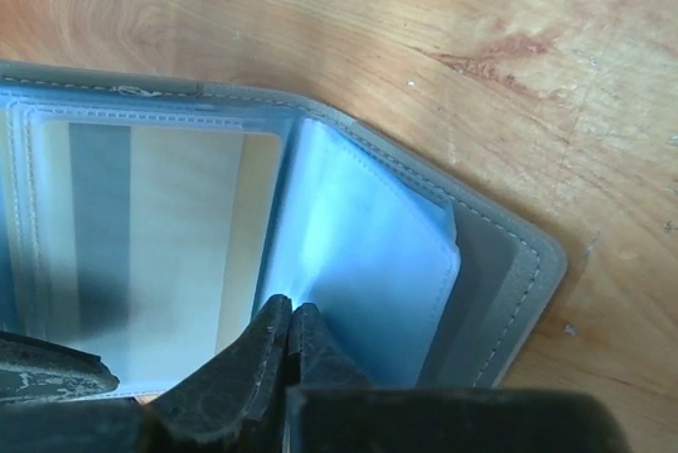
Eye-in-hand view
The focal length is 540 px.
So that the arms' paths don't cross, which object should the right-hand arm in the image handle, the blue sleeve leaf at x=371, y=259 or the beige-and-grey card at x=164, y=234? the blue sleeve leaf
If the wrist camera were aimed at the blue sleeve leaf at x=371, y=259, which way should it pan to aim at the beige-and-grey card at x=164, y=234, left or right? left
